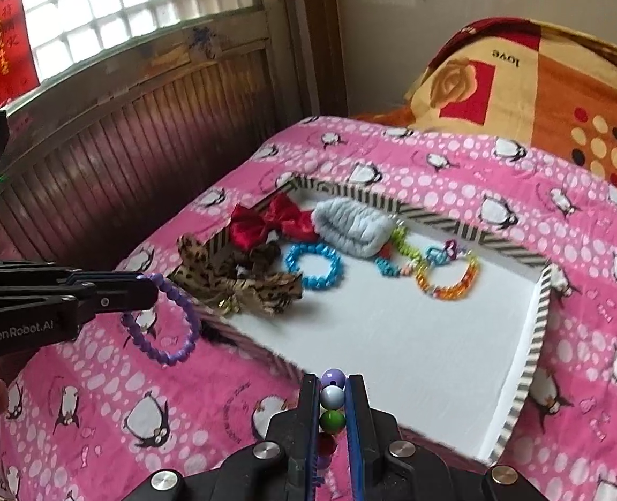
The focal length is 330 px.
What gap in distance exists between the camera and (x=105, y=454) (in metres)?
0.217

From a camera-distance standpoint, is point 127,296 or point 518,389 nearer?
point 127,296

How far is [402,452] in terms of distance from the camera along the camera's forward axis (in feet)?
0.213

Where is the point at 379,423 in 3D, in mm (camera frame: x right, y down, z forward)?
(20, 48, 81)

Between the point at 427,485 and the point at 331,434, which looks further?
the point at 331,434

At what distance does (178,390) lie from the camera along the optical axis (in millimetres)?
262

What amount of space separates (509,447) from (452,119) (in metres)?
0.504

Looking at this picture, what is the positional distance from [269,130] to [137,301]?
2.220 ft

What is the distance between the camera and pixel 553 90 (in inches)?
16.59

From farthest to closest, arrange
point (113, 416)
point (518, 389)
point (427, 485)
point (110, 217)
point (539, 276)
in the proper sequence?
point (110, 217)
point (539, 276)
point (113, 416)
point (518, 389)
point (427, 485)

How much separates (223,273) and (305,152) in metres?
0.285

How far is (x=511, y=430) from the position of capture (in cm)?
16.1

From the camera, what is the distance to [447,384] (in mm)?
232

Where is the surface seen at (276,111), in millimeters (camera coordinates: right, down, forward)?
(-81, -342, 757)

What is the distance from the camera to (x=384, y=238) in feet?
1.112

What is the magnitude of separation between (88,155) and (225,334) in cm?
39.8

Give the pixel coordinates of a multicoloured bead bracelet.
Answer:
(332, 407)

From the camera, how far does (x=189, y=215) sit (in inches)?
17.94
